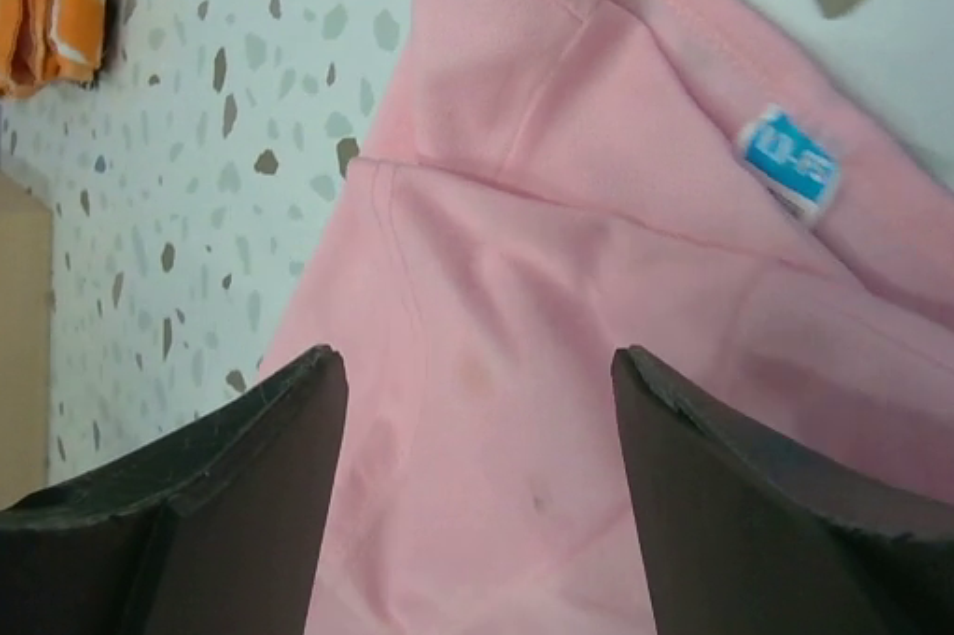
Someone wants to drag the pink cloth near [549, 208] to the blue size tag near [798, 170]. Do they drag it right or left in the picture?
Options: right | left
=> right
With the gripper camera view in mind, would the blue size tag near [798, 170] be narrower than 3.2 cm?
Options: No | Yes
=> Yes
